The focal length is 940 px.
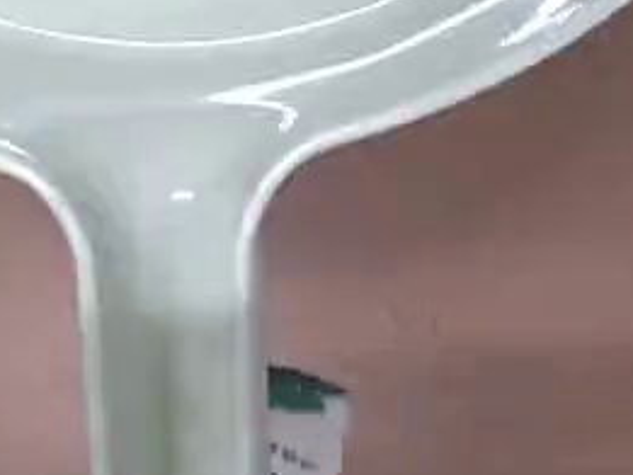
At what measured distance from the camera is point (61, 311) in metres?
0.290

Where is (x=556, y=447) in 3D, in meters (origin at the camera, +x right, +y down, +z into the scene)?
(0.078, 0.068, 0.315)

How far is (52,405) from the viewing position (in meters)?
0.303

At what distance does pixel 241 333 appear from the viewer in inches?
5.76

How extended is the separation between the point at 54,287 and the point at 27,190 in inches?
1.28

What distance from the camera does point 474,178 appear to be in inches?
10.87

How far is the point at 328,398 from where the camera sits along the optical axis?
0.304 meters

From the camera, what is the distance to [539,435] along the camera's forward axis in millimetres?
313

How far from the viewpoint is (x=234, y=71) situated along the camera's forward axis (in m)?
0.178

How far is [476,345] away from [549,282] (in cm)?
3.0

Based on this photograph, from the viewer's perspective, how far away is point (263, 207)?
0.482ft

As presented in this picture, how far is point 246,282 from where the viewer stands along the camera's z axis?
14.6 centimetres

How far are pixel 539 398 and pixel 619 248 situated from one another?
0.056 m

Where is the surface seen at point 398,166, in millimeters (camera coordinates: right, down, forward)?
(23, -21, 274)

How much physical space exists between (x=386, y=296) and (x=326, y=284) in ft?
0.062

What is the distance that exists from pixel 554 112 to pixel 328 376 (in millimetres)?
106

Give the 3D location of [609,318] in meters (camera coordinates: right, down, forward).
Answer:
(0.089, 0.025, 0.296)
